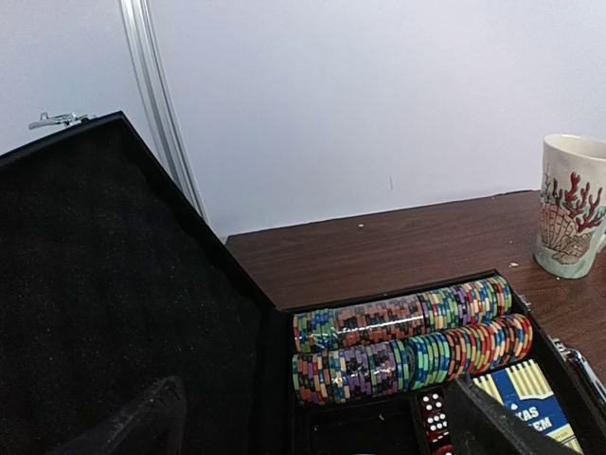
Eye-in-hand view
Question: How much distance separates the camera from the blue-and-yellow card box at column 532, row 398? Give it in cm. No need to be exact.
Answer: 15 cm

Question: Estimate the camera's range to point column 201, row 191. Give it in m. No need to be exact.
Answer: 0.47 m

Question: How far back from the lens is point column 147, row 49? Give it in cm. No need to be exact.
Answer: 34 cm

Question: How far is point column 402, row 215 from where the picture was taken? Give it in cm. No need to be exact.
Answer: 45 cm

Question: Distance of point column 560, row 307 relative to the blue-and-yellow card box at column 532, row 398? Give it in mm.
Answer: 136 mm

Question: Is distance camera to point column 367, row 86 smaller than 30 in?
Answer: yes

